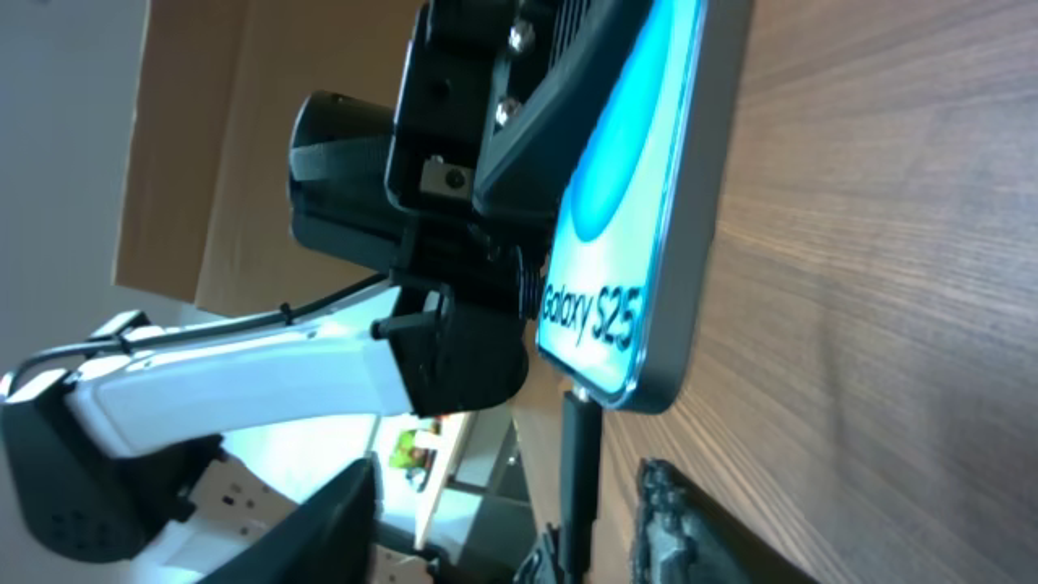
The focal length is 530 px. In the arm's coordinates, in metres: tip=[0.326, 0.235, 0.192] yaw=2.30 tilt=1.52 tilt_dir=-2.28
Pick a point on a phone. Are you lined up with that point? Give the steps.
Phone: pixel (643, 192)
Spot straight below the gripper: (573, 499)
Error right in the picture ≈ 0.055 m
Error up in the picture ≈ 0.010 m
Picture right, in the arm's axes = (cos(yaw), sin(yaw)) = (cos(2.30), sin(2.30)) = (-0.666, 0.746)
Picture up, in the arm's axes = (-sin(yaw), cos(yaw)) = (-0.746, -0.666)
Move = error right · picture right + error up · picture up = 0.055 · (-0.666, 0.746) + 0.010 · (-0.746, -0.666) = (-0.044, 0.034) m
New position = tip + move = (0.326, 0.235) + (-0.044, 0.034) = (0.282, 0.269) m
Length of the move = √((-0.044)² + 0.034²) = 0.056 m
Lined up (within 0.02 m)? 0.056 ≥ 0.02, so no
